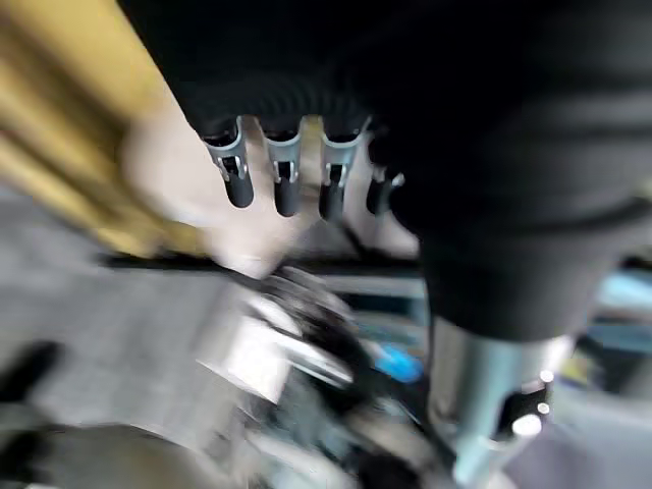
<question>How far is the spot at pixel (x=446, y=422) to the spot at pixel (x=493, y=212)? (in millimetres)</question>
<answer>152 mm</answer>
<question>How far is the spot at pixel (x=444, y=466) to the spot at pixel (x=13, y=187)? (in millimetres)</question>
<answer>866 mm</answer>
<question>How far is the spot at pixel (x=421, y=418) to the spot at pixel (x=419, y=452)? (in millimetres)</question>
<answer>22 mm</answer>
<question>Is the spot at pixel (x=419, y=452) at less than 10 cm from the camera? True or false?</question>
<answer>false</answer>
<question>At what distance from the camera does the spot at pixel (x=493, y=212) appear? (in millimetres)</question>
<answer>74 mm</answer>
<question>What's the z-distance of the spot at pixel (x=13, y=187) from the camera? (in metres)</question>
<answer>0.622 m</answer>
